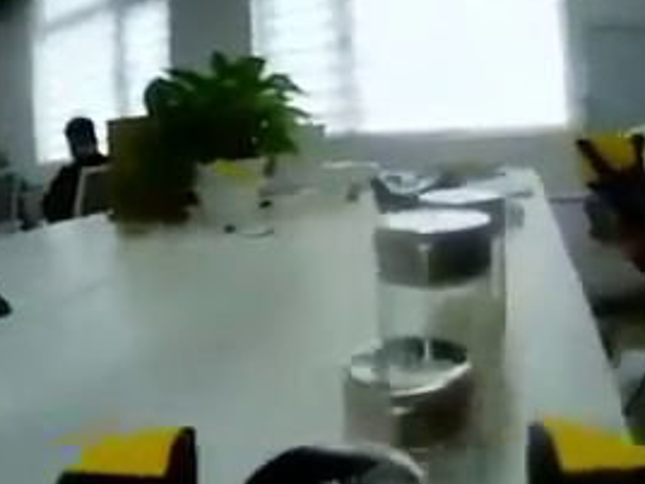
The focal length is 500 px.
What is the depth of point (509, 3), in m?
2.35
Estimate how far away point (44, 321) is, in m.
0.45
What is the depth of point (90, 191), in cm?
232.3
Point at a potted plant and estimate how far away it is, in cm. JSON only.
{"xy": [225, 116], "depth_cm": 104.8}
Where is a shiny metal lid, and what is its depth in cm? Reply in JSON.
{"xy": [424, 249], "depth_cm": 21.7}
